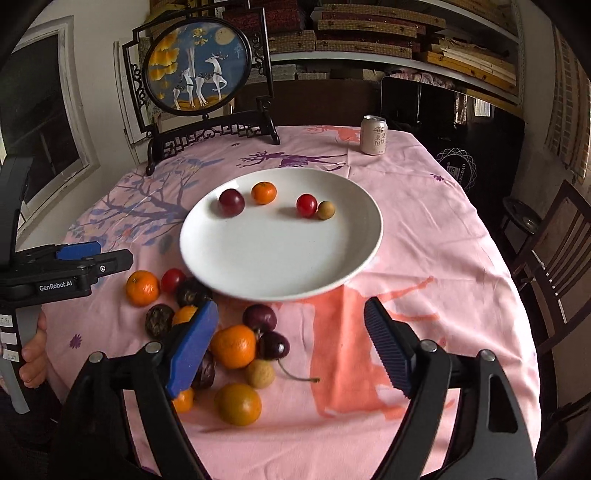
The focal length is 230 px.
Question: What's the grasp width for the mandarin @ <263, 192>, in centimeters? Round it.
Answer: 4 cm

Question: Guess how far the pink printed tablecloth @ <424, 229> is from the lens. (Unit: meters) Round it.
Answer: 0.28 m

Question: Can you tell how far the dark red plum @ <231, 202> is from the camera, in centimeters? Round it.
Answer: 31 cm

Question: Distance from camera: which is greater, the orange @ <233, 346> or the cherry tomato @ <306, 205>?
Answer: The cherry tomato

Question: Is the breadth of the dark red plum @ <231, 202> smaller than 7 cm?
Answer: Yes

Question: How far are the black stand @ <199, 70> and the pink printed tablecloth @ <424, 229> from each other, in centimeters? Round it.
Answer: 65 cm

